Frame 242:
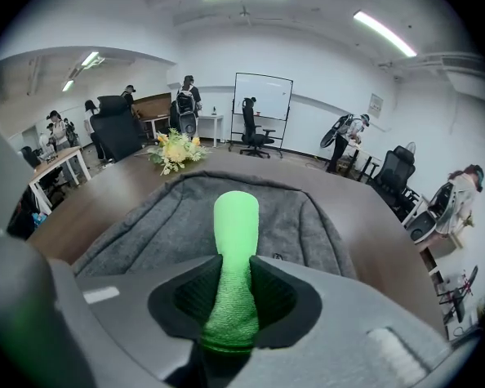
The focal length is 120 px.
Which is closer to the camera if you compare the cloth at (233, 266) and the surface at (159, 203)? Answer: the cloth at (233, 266)
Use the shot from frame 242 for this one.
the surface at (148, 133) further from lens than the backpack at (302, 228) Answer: yep
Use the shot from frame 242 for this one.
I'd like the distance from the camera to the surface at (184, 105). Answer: 1799 millimetres
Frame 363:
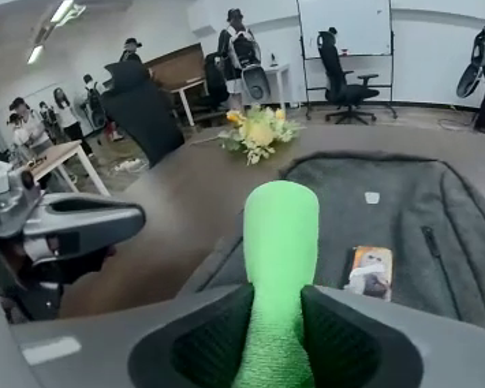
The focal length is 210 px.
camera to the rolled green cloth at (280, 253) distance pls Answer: 108 millimetres
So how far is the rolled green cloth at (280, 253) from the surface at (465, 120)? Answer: 3402 millimetres
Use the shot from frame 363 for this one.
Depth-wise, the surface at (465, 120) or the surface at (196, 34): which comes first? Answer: the surface at (465, 120)
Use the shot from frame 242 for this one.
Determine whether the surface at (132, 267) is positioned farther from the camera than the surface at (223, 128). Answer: nope
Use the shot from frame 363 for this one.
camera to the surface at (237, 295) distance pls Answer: 92 millimetres
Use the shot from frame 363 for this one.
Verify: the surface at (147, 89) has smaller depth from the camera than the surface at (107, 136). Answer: yep
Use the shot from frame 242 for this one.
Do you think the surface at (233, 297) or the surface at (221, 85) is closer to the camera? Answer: the surface at (233, 297)
